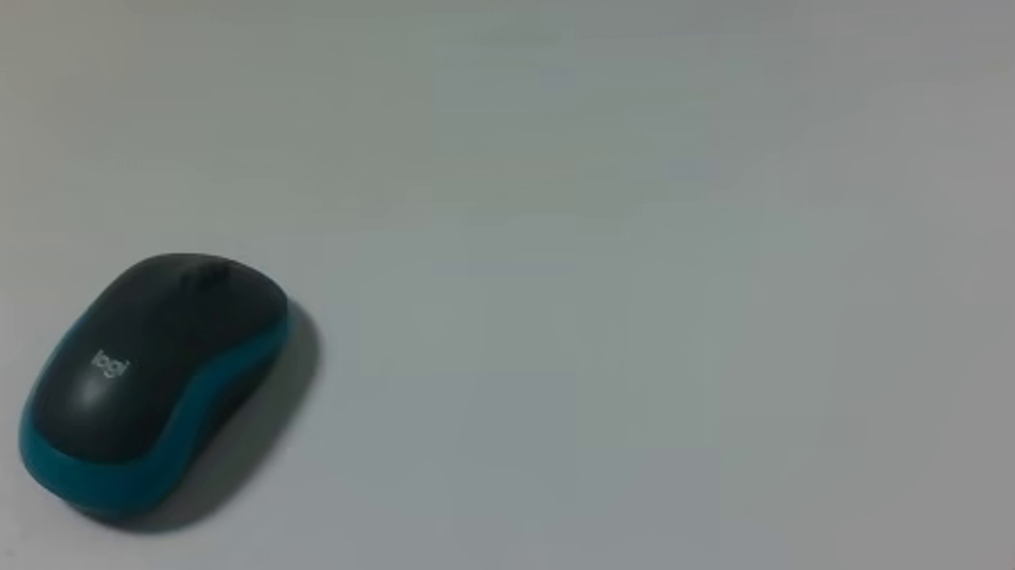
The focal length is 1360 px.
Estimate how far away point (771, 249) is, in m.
0.482
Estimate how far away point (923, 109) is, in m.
0.528
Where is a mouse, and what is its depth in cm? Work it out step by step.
Pixel: (154, 385)
Edges: (54, 492), (241, 262)
Size in pixels = sqrt((241 - 54)**2 + (492 - 262)**2) = 296 px
Physical size ~ 9.4 cm
Depth = focal length * physical size / size in pixels = 1360 * 9.4 / 296 = 43.2 cm
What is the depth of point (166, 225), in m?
0.506
